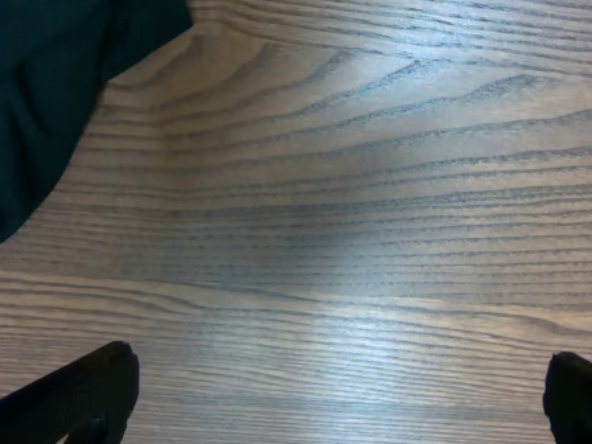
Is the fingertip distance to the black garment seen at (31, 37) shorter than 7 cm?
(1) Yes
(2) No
(2) No

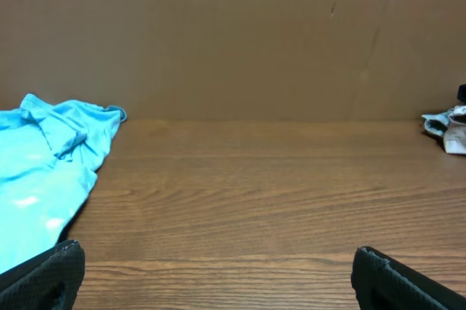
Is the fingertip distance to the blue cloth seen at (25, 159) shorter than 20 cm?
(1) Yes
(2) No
(2) No

